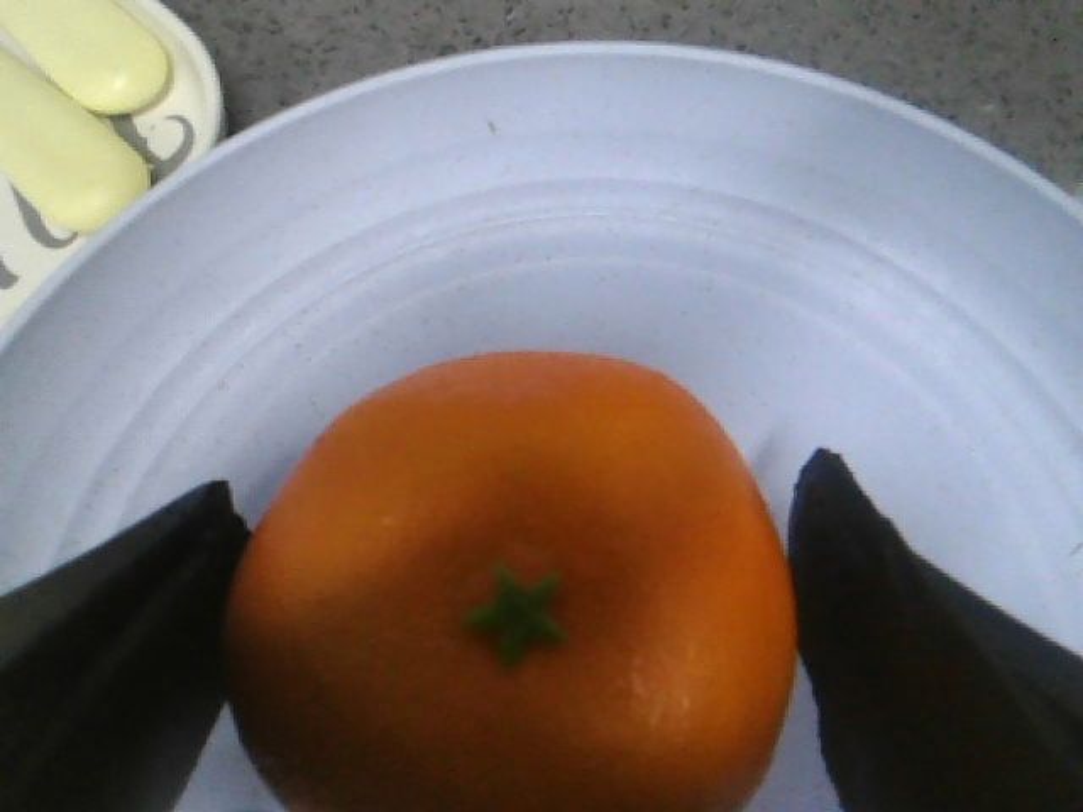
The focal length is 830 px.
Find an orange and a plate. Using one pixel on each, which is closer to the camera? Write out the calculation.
Orange: at (562, 482), depth ≈ 9.1 cm
Plate: at (757, 229), depth ≈ 16.3 cm
Compare the depths: 9.1 < 16.3
Closer: orange
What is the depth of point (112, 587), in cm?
7.6
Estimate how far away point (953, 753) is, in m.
0.075
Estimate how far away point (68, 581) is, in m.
0.076
